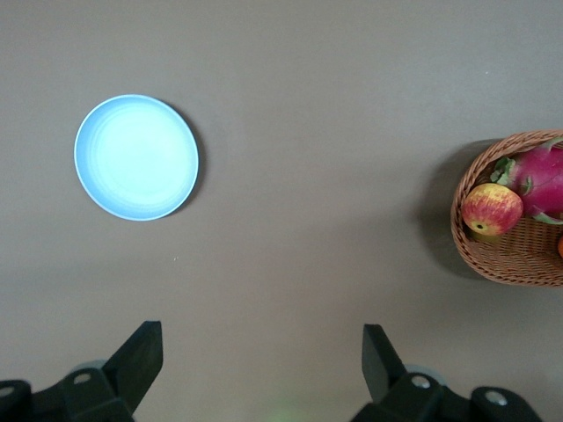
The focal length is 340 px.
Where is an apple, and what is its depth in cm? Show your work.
Pixel: (491, 208)
Edges: (476, 232), (506, 187)
Span in pixels = sqrt((506 - 476)^2 + (232 - 187)^2) = 54 px
True span: about 7.4 cm
Depth = focal length * true span / span in pixels = 340 * 7.4 / 54 = 46.6 cm
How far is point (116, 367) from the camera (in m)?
0.11
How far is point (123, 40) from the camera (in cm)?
53.0
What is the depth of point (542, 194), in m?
0.47
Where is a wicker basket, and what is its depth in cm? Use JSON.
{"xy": [524, 257], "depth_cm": 57.7}
